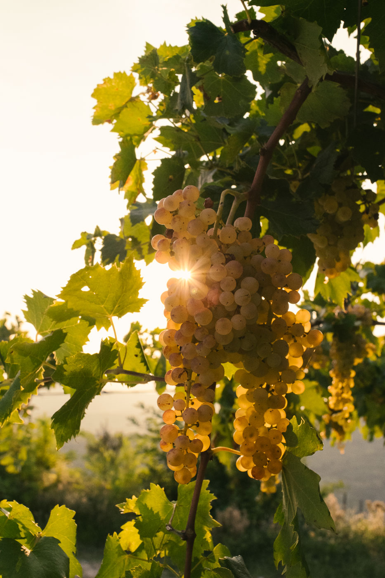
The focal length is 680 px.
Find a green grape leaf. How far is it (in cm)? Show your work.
Location: (83, 388)
Edge pixels: (57, 448), (102, 342)
Size in the image = sqrt((102 - 57)^2 + (448 - 342)^2) = 115 px
Actual size: about 10.2 cm
Distance from the camera = focal length * actual size / size in the image = 680 * 10.2 / 115 = 60.3 cm
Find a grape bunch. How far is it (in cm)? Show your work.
Location: (227, 333)
Edge pixels: (195, 188), (242, 470)
Size in the image = sqrt((242 - 195)^2 + (470 - 188)^2) = 286 px
Actual size: about 23.1 cm
Distance from the camera = focal length * actual size / size in the image = 680 * 23.1 / 286 = 54.9 cm
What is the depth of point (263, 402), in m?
0.550
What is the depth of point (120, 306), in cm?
64.2
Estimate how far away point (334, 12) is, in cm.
59.3
